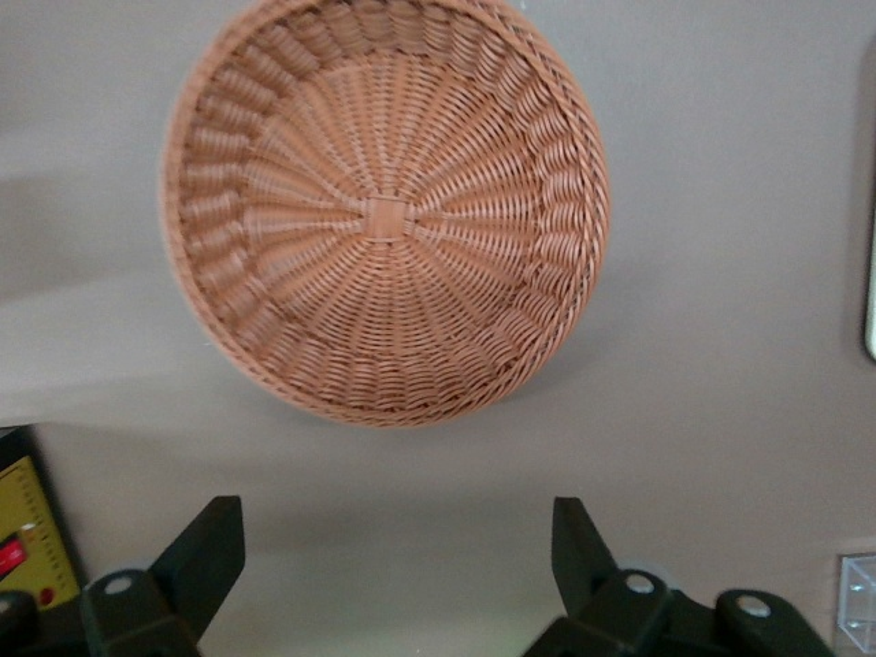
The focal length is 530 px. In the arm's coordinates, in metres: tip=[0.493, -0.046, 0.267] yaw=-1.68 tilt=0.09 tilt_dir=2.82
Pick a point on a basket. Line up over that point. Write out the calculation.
Basket: pixel (385, 190)
Spot straight below the gripper: (430, 321)
Error right in the picture ≈ -0.031 m
Error up in the picture ≈ 0.096 m
Picture right, in the arm's axes = (cos(yaw), sin(yaw)) = (cos(-1.68), sin(-1.68)) = (-0.109, -0.994)
Picture up, in the arm's axes = (-sin(yaw), cos(yaw)) = (0.994, -0.109)
Move = error right × picture right + error up × picture up = -0.031 × (-0.109, -0.994) + 0.096 × (0.994, -0.109) = (0.099, 0.020) m
Goal = tip + move = (0.493, -0.046) + (0.099, 0.020) = (0.592, -0.026) m
Length of the move = √(0.099² + 0.020²) = 0.101 m
Already lined up (within 0.02 m)? 0.101 ≥ 0.02, so no
